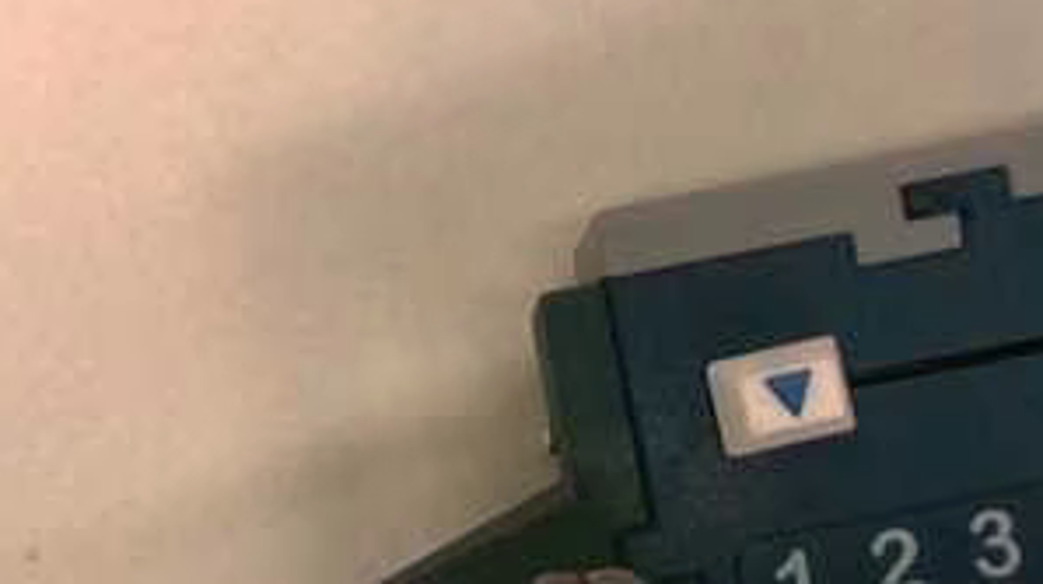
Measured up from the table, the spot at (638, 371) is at 0.09 meters.
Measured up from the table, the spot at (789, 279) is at 0.09 meters.
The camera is 0.31 meters above the table.
